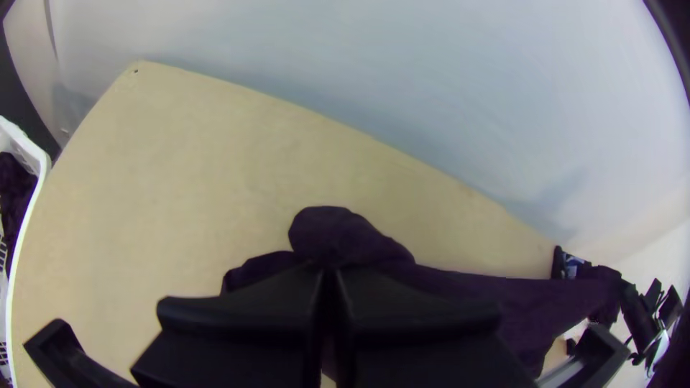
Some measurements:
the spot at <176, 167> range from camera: 9 inches
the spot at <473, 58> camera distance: 9 inches
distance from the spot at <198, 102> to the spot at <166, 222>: 6 inches
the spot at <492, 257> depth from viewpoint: 13 inches
